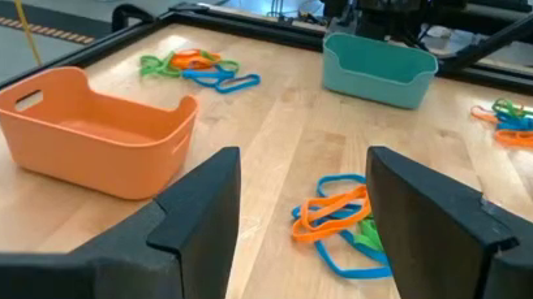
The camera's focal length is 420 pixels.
The teal basket at pixel (x=368, y=61) is roughly 5.5 inches across.
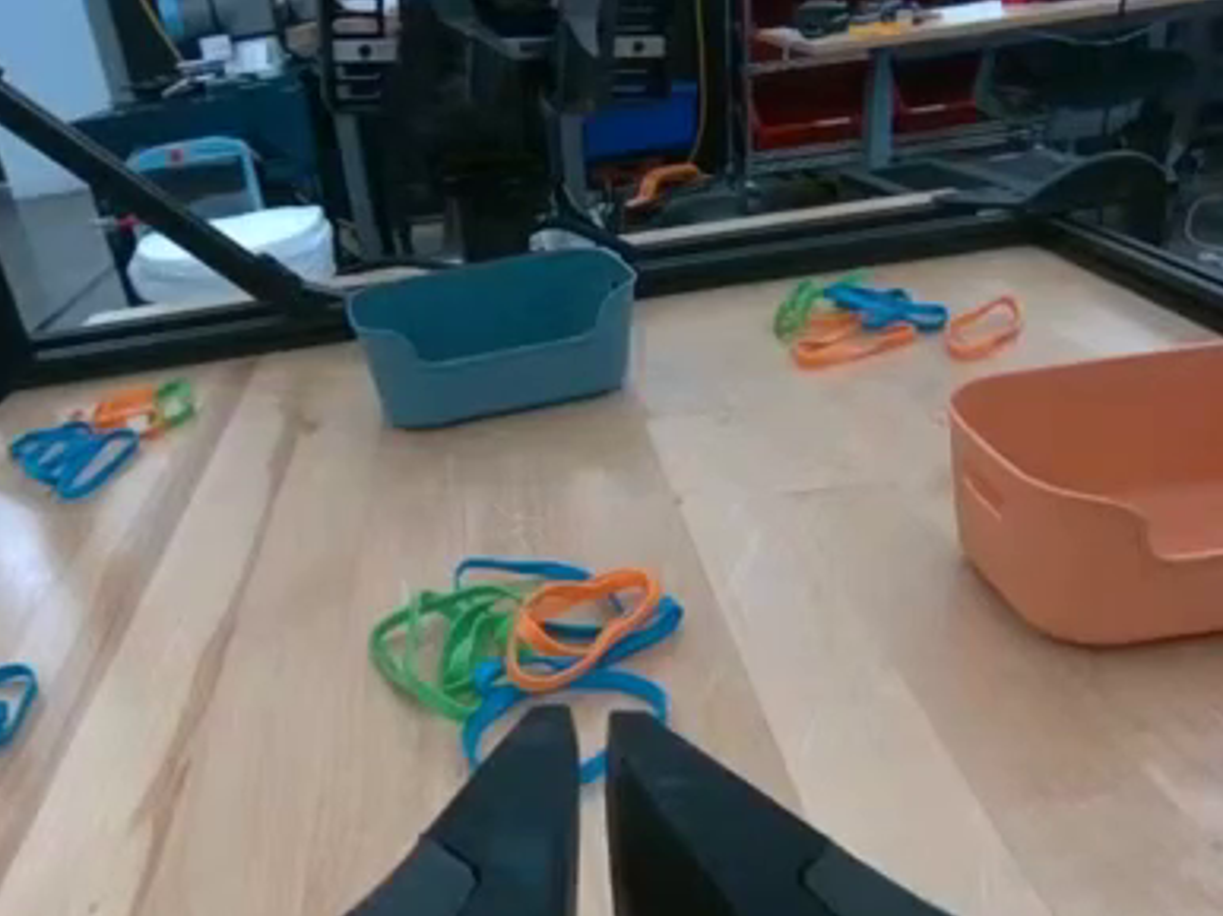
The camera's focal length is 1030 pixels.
The blue basket at pixel (x=518, y=359) is roughly 5.5 inches across.
